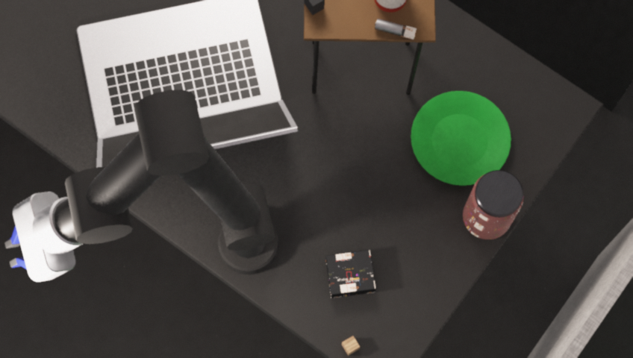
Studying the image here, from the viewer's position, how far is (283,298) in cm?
226.9

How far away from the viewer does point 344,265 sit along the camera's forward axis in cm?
225.9

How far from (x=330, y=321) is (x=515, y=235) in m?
0.93

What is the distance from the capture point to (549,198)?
310.0 cm

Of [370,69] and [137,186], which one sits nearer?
[137,186]

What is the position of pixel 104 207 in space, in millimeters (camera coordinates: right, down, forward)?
(-285, 39, 1784)

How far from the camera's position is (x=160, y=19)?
7.895 feet

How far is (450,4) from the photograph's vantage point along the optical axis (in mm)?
2441

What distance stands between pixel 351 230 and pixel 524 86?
41.6 centimetres

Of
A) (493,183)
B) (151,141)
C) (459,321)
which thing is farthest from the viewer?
(459,321)

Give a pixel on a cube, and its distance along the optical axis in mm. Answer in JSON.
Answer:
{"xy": [350, 345], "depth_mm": 2226}

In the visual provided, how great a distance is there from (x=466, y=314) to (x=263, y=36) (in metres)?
0.94

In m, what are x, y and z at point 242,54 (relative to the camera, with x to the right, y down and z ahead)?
(-0.132, -0.225, 2.389)

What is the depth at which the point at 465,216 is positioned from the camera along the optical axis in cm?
228.7

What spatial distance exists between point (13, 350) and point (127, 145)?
4.562 feet

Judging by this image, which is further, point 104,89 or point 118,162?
point 104,89

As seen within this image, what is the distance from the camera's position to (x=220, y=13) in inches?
94.99

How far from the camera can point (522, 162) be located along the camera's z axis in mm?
2352

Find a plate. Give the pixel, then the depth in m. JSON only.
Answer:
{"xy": [460, 137], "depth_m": 2.359}
